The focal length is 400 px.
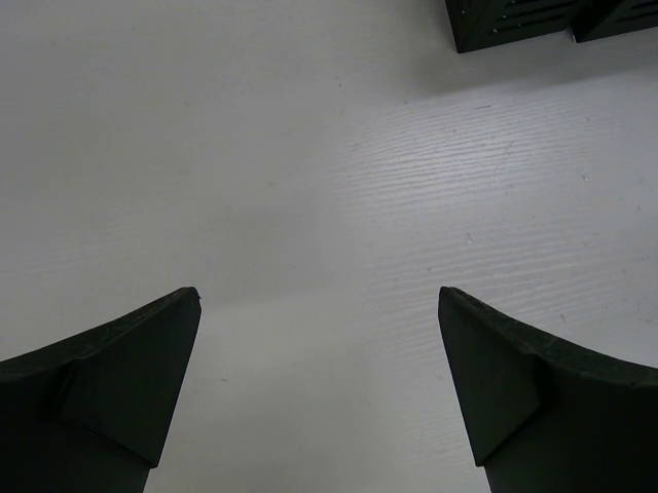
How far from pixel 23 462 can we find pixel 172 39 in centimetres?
27.0

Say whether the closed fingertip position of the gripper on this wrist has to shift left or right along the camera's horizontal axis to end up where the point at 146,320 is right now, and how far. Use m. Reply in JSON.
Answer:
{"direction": "left", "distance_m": 0.045}

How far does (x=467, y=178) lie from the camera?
0.867ft

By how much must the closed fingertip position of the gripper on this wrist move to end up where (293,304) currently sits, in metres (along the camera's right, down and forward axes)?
(-0.019, 0.017, 0.107)

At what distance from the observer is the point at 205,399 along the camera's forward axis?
0.252 meters

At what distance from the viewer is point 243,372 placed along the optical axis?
0.831 feet

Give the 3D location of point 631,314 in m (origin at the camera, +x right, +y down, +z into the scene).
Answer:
(0.198, 0.041, 0.262)

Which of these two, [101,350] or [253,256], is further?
[253,256]

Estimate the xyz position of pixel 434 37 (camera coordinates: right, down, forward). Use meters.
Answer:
(0.069, -0.145, 0.269)

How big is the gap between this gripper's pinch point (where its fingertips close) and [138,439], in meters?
0.072

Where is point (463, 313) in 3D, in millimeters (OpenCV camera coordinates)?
(40, 19, 124)

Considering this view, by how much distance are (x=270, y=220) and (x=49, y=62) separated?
18.0cm

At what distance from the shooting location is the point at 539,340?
9.2 centimetres

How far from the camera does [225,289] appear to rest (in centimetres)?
25.6

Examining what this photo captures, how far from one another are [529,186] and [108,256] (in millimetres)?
278

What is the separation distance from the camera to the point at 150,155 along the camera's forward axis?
0.260m

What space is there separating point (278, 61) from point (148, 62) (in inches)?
3.36

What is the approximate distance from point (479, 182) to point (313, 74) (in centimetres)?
13.1

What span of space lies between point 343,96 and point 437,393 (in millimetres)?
203

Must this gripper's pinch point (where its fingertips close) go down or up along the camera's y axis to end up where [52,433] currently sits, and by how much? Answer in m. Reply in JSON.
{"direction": "down", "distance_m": 0.017}

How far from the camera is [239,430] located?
251 mm

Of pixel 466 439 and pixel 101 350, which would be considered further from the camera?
pixel 466 439

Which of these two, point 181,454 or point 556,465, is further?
point 181,454

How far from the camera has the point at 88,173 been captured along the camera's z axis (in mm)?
258

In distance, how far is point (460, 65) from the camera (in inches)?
10.58
